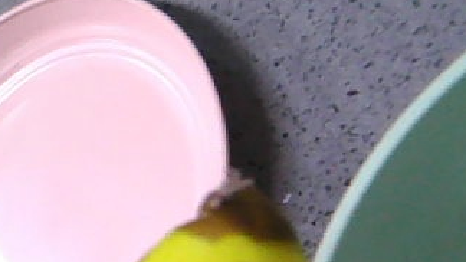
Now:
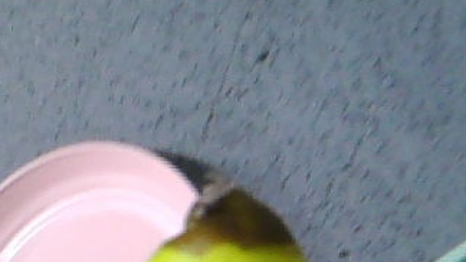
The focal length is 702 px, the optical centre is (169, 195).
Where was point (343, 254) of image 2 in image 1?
[351, 93]
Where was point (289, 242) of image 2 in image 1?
on the gripper
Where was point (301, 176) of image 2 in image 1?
[301, 14]
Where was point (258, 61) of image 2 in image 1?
out of view
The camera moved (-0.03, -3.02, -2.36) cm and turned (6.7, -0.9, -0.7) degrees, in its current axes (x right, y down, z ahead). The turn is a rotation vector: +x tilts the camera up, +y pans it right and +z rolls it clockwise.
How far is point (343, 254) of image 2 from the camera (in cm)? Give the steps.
In image 1: (351, 93)
Lens distortion: small
With the camera's turn undone = (351, 93) rotated by (-6.7, 0.9, 0.7) degrees = (362, 178)
Parallax in y = 178 − 254 = -76 px
Pixels from centre = 178 − 195 = -17 px
Depth = (focal length × move down − pixels from centre × move ahead) / parallax = (702 × (-3.02) − (-17) × (-2.36)) / (-76) = (-2120.04 − 40.12) / (-76) = -2160.16 / (-76) = 28.4 cm
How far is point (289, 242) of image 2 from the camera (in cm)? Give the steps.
In image 1: it moves with the camera, so can't triangulate
Depth by eye ≈ 9.5 cm
